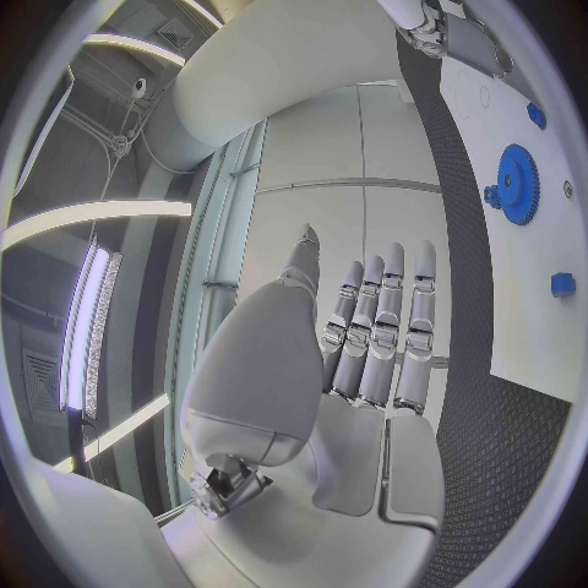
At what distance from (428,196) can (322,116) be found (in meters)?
1.036

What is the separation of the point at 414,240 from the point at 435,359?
0.561 meters

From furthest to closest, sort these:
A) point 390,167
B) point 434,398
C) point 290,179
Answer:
point 290,179, point 390,167, point 434,398

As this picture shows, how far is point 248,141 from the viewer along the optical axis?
2.023 metres

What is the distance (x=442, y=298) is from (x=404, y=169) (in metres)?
0.721

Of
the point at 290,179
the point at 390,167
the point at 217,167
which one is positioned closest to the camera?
the point at 390,167

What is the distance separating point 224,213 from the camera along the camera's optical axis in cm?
191.8

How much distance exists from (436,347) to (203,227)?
7.514ft

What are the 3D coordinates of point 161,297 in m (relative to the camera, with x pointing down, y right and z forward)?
(0.002, -1.511, 1.468)

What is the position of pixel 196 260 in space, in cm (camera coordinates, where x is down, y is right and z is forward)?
(-32.8, -114.2, 164.8)

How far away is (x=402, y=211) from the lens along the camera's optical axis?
2.845 ft

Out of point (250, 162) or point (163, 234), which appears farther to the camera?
point (250, 162)

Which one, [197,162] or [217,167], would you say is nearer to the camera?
[197,162]

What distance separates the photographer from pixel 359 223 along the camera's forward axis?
948 mm

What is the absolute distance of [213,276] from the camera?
1.834 metres

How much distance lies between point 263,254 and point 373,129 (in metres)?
1.171

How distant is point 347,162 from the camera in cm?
102.2

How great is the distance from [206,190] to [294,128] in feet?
3.799

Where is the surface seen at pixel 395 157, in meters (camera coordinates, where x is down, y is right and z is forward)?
(-0.790, 0.682, 0.906)

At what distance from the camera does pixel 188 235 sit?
148.7cm

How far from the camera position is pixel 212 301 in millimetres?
1792

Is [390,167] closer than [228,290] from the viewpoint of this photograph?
Yes

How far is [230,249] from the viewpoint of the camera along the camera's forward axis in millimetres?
1796
